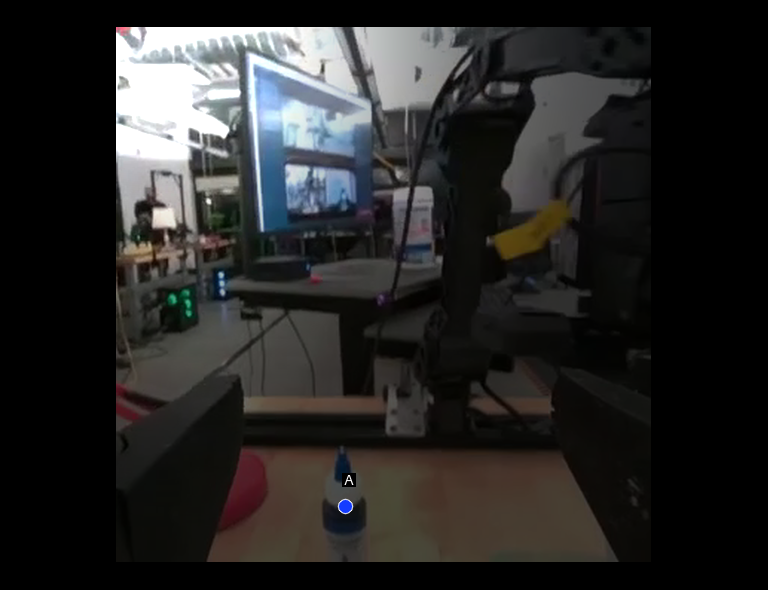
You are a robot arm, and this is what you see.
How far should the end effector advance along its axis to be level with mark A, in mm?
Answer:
195
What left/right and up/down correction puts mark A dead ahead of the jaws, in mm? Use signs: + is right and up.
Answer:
[-15, -220]
